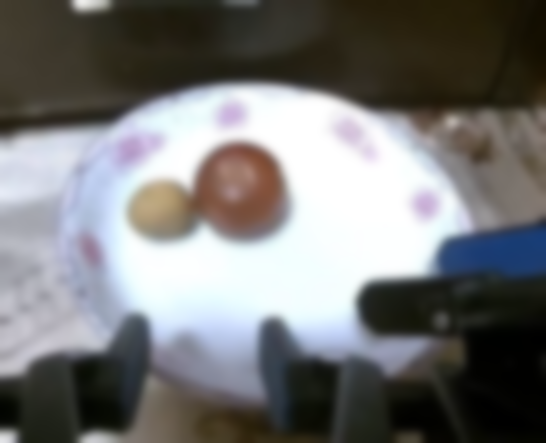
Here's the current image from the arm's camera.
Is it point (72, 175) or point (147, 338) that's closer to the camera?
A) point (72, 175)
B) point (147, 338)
B)
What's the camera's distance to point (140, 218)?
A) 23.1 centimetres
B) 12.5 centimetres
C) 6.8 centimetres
A)
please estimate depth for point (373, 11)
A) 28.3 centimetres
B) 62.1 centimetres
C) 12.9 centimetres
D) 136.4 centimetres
A)
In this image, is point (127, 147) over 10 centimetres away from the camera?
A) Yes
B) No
A)
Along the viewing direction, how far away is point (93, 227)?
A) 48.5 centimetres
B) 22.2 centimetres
B)
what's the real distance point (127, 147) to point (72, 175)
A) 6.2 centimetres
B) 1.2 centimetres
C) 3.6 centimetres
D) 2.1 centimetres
C)
